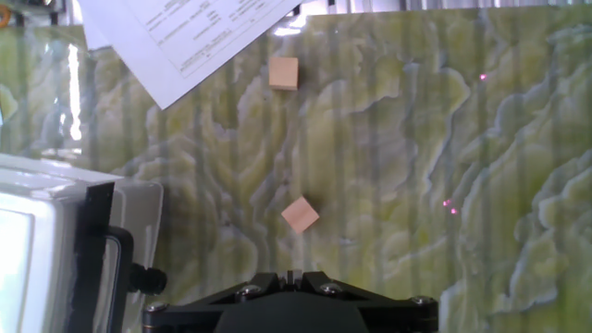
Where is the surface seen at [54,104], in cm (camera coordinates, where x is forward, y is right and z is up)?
(47.8, -27.8, 6.6)

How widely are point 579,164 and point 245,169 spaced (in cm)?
36.9

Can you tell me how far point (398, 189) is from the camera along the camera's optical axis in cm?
46.7

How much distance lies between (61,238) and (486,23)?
1.500ft

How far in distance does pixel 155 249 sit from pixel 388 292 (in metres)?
0.266

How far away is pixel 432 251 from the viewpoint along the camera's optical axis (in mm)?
467

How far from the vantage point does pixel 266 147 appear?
47.1 centimetres

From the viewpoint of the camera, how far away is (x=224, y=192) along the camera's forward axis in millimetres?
473

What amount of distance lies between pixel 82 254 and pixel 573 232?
0.486 m

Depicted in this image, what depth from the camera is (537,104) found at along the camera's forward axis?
46.3 centimetres

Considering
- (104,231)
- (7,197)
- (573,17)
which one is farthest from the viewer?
(573,17)

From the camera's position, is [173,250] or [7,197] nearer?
[7,197]

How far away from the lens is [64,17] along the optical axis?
476 mm

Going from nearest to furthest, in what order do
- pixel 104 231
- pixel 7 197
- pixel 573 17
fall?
pixel 7 197 → pixel 104 231 → pixel 573 17

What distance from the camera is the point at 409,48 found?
18.35 inches

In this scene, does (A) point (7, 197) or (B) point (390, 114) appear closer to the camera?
(A) point (7, 197)

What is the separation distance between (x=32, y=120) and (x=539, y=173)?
0.572m

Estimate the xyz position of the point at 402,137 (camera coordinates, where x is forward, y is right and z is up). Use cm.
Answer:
(46.6, 11.6, 2.8)

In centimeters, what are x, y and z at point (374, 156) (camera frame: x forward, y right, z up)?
(46.8, 8.4, 0.7)

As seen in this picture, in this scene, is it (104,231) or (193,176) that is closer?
(104,231)

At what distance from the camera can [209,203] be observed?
18.65 inches

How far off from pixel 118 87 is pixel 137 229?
0.560 feet

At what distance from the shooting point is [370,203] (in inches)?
18.43
